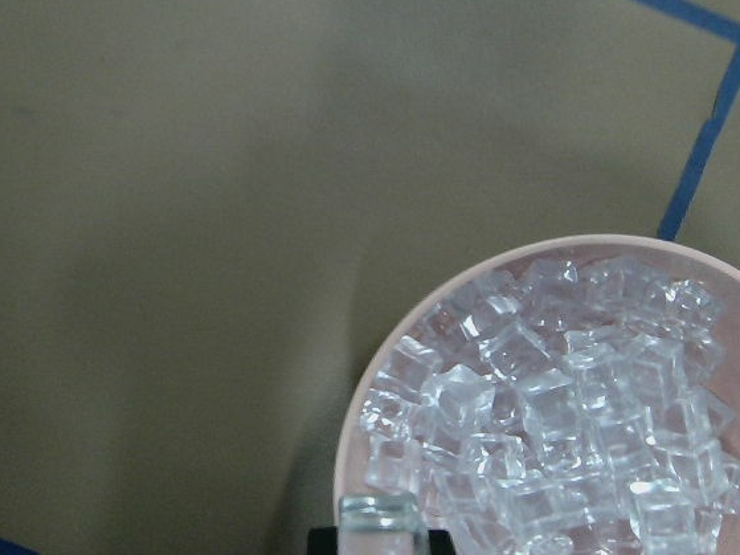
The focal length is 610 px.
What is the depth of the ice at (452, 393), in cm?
27.1
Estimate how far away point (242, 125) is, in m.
0.319
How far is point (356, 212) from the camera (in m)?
0.322
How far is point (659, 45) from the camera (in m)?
0.315
